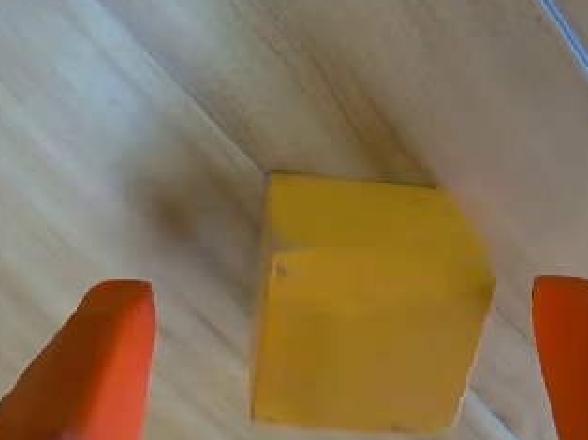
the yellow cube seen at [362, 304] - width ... 1.6 inches.
